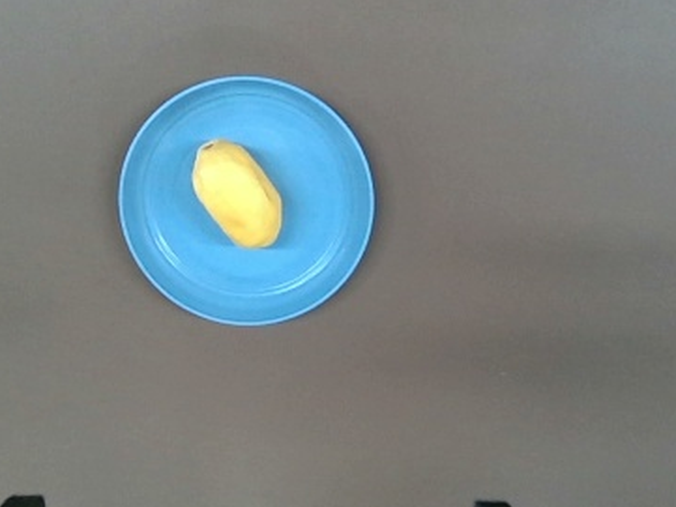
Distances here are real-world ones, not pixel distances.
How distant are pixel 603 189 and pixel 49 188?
443mm

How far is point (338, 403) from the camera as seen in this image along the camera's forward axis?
24.36 inches

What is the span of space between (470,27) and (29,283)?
0.410m

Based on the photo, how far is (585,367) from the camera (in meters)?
0.615

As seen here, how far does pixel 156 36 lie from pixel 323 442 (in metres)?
0.361

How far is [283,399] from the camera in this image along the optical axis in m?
0.618

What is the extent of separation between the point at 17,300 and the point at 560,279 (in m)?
0.450

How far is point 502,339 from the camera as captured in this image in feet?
1.996

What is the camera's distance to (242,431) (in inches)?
24.56

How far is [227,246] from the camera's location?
22.87 inches

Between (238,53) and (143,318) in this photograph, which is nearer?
(238,53)

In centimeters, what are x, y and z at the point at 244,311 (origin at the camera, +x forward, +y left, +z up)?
(58.9, 7.6, -4.7)

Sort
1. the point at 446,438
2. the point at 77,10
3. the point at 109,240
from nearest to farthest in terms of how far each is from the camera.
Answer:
1. the point at 77,10
2. the point at 109,240
3. the point at 446,438

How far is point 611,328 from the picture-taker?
0.608 metres

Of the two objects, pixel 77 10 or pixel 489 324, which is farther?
pixel 489 324

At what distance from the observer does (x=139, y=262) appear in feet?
1.868

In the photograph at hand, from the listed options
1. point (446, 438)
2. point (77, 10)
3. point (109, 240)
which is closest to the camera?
point (77, 10)

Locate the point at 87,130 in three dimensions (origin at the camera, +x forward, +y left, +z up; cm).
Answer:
(56.4, 19.8, 9.8)

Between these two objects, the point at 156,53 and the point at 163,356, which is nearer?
the point at 156,53

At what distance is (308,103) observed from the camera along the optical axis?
552mm

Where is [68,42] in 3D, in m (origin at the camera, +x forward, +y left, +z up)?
(0.548, 0.207, 0.163)

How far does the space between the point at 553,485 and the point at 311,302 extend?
27.2cm

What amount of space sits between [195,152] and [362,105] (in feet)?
0.443
